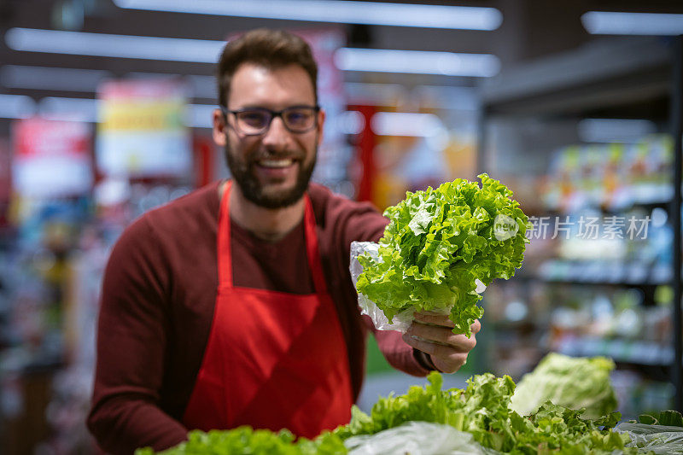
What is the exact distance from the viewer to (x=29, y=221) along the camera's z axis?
7695 millimetres

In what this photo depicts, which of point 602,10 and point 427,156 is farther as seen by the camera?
point 427,156

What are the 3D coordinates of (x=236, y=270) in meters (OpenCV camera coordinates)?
(-0.32, 0.13, 2.01)

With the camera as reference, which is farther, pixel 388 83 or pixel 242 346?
pixel 388 83

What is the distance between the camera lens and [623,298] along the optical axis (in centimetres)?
434

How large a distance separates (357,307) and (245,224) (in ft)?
1.43

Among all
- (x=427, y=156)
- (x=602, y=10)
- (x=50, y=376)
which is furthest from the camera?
(x=427, y=156)

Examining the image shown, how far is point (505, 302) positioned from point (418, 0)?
5343 mm

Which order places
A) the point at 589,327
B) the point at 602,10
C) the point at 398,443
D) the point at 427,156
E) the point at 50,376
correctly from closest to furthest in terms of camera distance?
the point at 398,443
the point at 589,327
the point at 50,376
the point at 602,10
the point at 427,156

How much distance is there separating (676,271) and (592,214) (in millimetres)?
1821

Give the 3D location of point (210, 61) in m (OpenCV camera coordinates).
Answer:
(-2.49, -3.16, 12.57)

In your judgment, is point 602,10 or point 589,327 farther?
point 602,10

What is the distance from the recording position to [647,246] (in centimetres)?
391

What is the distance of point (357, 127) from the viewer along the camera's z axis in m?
9.17

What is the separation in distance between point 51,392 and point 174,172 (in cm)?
225

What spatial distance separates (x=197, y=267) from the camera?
1962mm

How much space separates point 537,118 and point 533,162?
114cm

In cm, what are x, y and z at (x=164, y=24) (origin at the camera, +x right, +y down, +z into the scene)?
(-276, -317, 1034)

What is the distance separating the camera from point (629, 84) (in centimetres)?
396

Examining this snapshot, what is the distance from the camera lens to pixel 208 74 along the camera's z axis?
1345 centimetres

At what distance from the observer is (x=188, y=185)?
7012mm

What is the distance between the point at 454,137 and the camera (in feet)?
40.8

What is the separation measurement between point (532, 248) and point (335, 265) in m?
3.14
